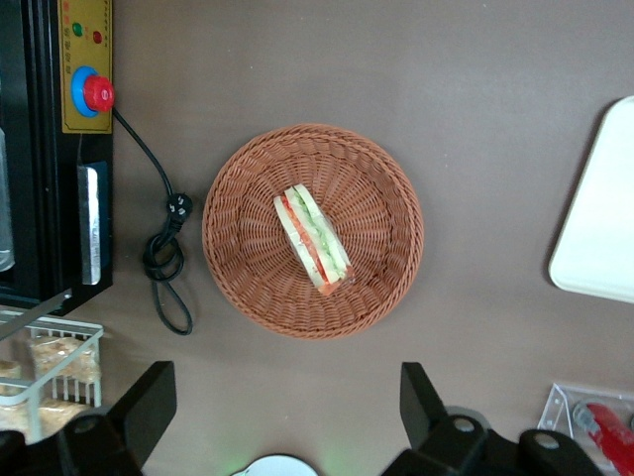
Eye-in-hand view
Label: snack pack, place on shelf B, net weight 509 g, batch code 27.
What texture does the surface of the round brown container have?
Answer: Woven wicker
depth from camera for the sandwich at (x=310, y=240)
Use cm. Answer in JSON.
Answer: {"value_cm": 46.5}
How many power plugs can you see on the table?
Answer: You can see one power plug.
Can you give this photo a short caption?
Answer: Lunch on a grey table
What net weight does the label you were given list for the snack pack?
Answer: The label lists a net weight of 509 g.
